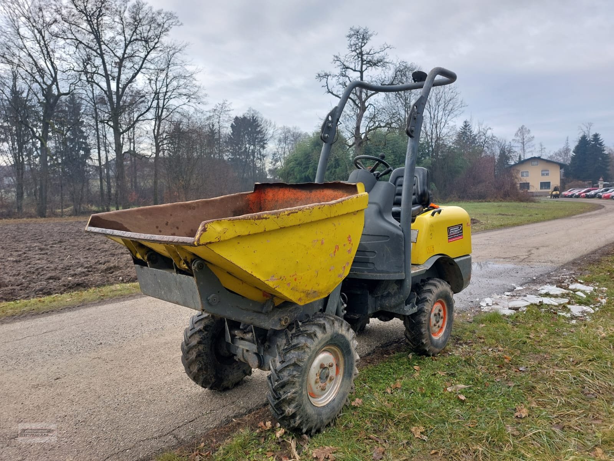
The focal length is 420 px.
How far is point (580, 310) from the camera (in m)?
5.31
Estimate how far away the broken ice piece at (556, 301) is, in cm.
574.2
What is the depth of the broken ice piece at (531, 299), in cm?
588.7
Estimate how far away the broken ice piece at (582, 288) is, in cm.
645.3
